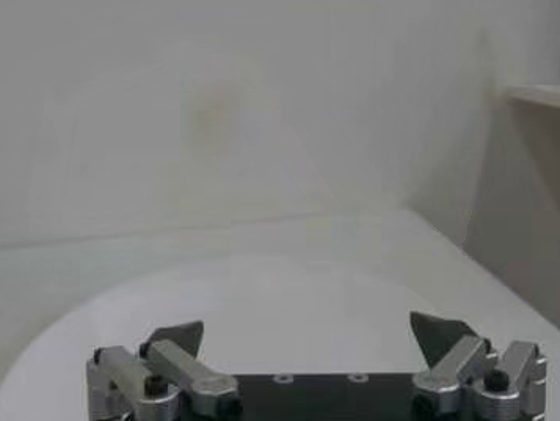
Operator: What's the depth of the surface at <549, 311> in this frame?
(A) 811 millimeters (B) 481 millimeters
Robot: (A) 811 millimeters
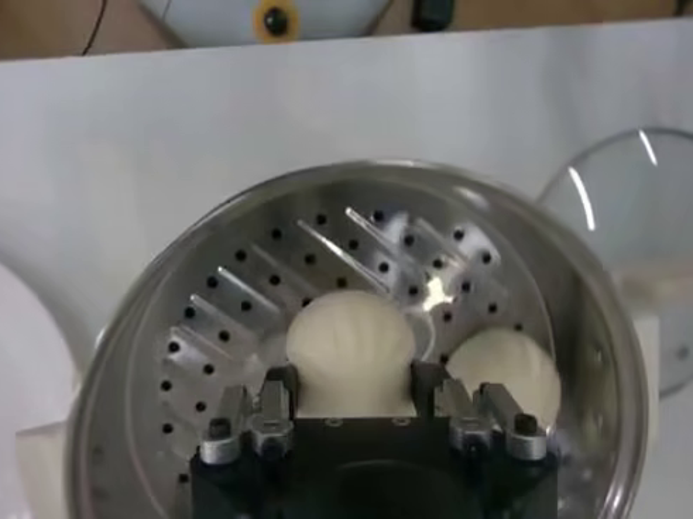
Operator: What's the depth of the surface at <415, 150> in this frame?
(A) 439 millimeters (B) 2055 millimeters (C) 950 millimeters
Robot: (A) 439 millimeters
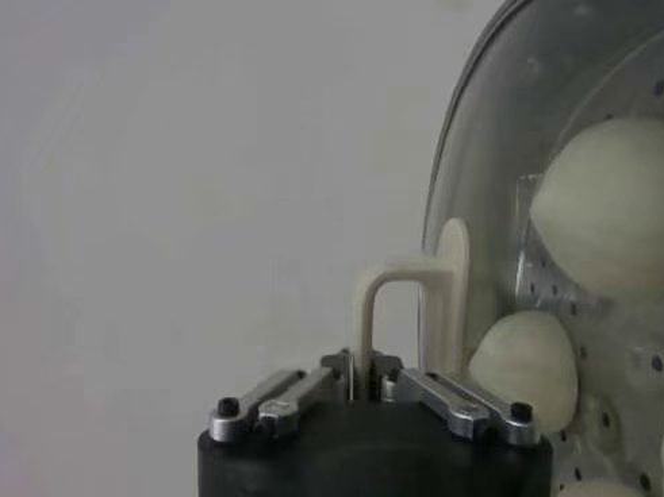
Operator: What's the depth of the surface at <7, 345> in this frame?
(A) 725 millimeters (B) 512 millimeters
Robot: (B) 512 millimeters
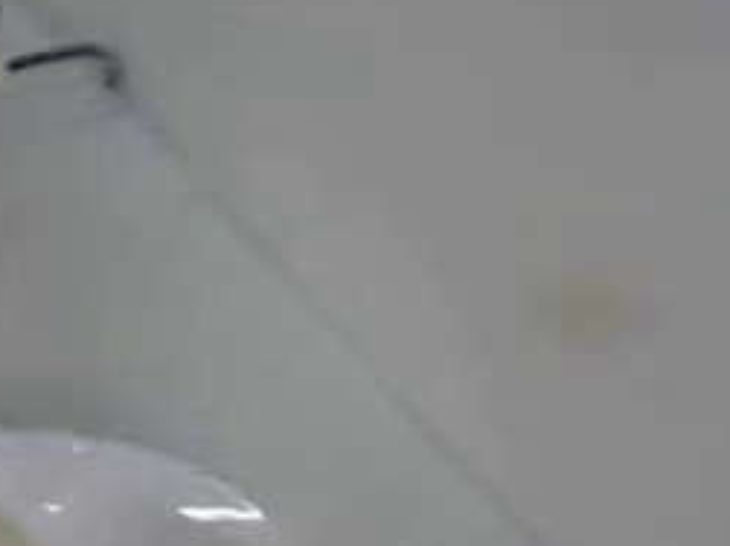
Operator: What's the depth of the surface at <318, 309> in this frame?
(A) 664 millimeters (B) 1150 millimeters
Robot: (A) 664 millimeters
